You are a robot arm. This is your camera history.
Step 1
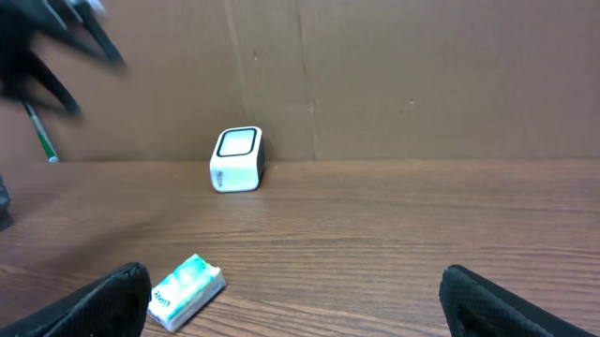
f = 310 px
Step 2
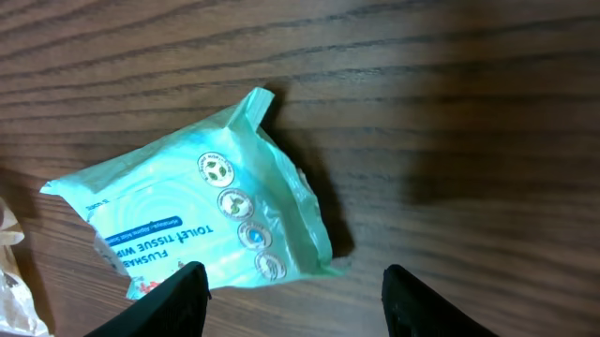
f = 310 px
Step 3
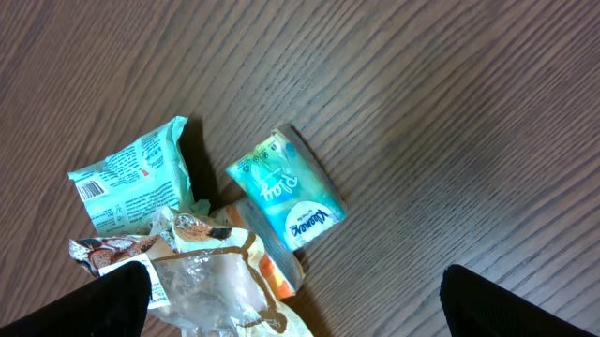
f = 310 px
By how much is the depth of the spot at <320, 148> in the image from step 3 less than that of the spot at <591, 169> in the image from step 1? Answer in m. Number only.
0.266
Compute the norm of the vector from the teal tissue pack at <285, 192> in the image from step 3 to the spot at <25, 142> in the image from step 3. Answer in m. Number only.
0.248
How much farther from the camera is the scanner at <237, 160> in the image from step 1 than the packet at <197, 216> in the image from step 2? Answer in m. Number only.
0.436
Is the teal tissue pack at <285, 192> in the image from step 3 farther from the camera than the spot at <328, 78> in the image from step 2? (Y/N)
Y
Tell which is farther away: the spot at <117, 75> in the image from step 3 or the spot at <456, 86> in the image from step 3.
spot at <117, 75> in the image from step 3
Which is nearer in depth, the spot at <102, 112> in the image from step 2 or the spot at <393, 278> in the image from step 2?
spot at <393, 278> in the image from step 2
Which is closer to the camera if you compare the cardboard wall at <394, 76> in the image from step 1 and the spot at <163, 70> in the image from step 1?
cardboard wall at <394, 76> in the image from step 1
